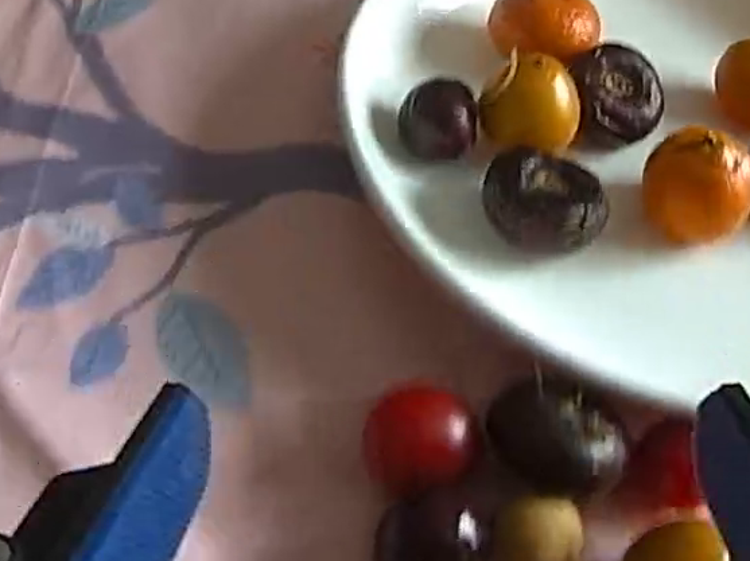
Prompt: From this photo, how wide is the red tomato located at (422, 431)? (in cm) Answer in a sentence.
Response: The real width of the red tomato located at (422, 431) is roughly 3.1 centimeters.

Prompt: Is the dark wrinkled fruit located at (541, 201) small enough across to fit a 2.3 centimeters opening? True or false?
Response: False

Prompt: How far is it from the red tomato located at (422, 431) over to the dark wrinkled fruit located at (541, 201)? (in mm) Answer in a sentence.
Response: Measured in 3D, the distance from the red tomato located at (422, 431) to the dark wrinkled fruit located at (541, 201) is 89 millimeters.

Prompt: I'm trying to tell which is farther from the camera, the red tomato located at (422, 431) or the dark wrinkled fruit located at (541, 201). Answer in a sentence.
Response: Of the two, the red tomato located at (422, 431) and the dark wrinkled fruit located at (541, 201), the farther is the dark wrinkled fruit.

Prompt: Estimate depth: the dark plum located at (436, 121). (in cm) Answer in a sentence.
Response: The depth of the dark plum located at (436, 121) is 27.9 centimeters.

